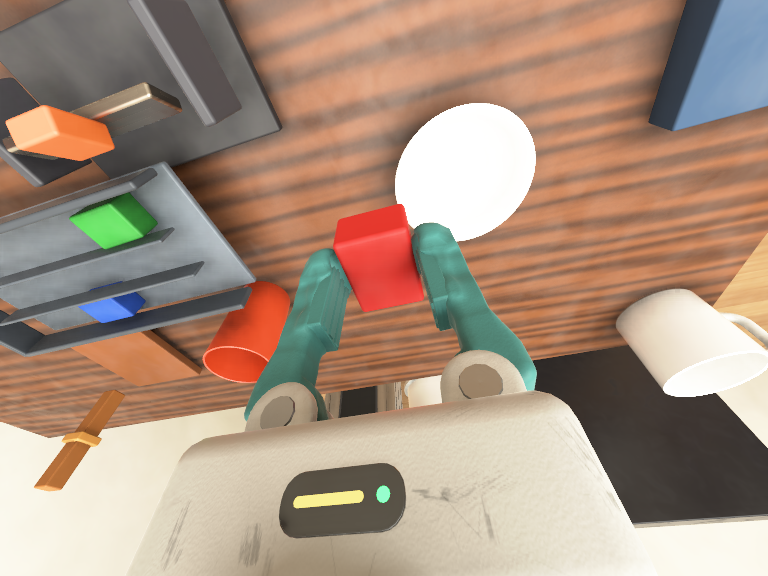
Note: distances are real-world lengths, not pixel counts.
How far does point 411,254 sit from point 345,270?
2.8 cm

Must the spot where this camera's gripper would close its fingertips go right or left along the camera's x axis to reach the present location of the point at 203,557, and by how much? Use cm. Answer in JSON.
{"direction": "left", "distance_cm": 2.4}

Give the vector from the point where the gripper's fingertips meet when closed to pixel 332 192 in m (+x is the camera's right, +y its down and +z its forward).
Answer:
(-0.048, -0.079, 0.149)

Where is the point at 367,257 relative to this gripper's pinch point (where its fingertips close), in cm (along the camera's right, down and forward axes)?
(-0.5, 0.0, -1.1)

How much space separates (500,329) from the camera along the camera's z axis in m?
0.073

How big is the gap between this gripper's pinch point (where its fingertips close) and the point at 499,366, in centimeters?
7.1

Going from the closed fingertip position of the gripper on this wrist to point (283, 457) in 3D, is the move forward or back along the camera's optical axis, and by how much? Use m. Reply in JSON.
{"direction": "back", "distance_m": 0.075}

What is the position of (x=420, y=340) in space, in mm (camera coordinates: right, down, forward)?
(56, 80, 433)

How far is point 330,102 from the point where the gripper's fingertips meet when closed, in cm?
17.1

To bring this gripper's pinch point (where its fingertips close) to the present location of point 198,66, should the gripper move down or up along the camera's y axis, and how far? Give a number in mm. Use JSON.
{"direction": "up", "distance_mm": 111}

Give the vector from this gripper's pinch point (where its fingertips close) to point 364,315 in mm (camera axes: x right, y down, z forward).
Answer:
(-25, 50, 269)

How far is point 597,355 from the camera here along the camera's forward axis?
1.957 ft

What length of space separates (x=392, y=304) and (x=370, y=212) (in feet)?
0.138

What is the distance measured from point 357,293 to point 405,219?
38mm

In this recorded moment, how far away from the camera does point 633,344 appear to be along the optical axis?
37.9cm

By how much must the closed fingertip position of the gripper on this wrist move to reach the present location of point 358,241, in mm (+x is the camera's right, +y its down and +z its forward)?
(-8, -5, -15)

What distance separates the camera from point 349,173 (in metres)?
0.260

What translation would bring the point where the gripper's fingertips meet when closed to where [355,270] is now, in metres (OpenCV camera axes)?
(-0.010, 0.005, -0.006)

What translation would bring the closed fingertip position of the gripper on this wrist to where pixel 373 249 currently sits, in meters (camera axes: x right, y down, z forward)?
(-0.002, -0.002, -0.013)

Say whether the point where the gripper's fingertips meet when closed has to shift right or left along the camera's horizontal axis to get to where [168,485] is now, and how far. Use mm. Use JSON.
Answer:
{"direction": "left", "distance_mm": 37}
